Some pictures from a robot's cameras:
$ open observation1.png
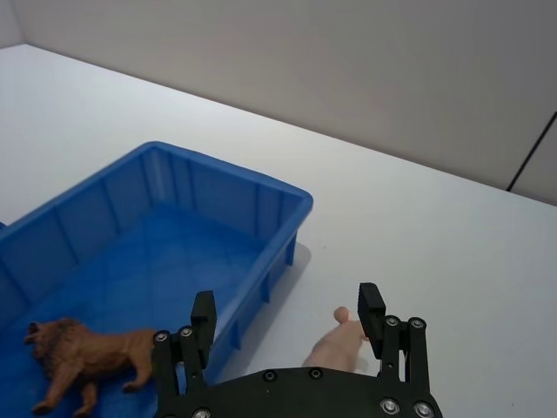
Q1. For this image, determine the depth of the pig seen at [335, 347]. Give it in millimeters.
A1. 213

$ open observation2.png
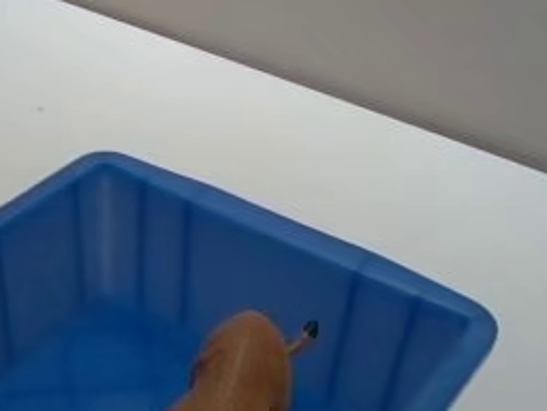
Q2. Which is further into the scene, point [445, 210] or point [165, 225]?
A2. point [445, 210]

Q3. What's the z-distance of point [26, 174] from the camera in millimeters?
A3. 455

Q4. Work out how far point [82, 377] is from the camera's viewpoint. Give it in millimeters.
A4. 326

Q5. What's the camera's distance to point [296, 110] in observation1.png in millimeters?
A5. 544

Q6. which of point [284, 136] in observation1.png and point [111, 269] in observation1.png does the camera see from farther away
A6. point [284, 136] in observation1.png

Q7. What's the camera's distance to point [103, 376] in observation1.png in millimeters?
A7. 213

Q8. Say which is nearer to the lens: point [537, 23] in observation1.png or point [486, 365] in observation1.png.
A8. point [486, 365] in observation1.png

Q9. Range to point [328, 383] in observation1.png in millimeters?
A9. 107

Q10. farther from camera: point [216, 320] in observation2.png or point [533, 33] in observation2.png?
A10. point [533, 33] in observation2.png

